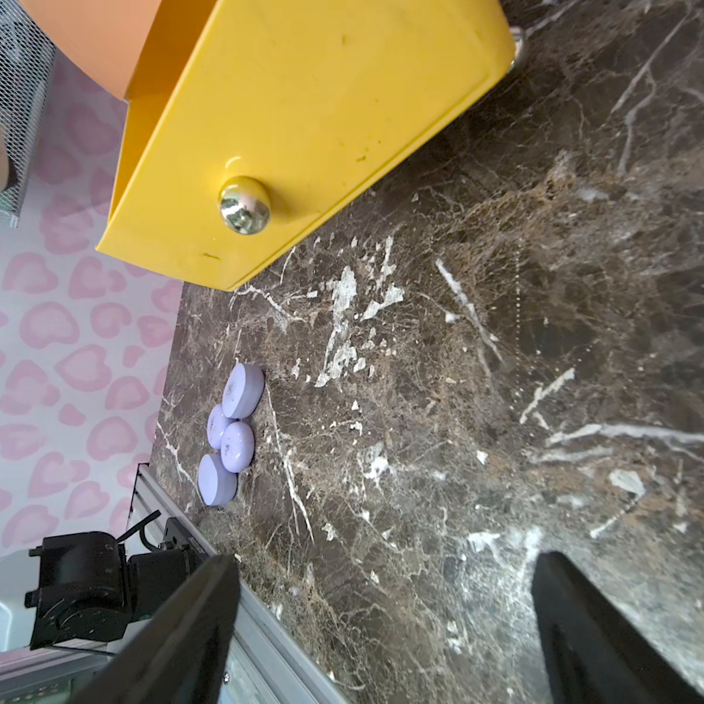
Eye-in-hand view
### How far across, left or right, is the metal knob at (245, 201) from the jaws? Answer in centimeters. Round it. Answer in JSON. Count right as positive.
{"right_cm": -6}

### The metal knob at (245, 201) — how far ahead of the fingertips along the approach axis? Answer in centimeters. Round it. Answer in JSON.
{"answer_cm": 11}

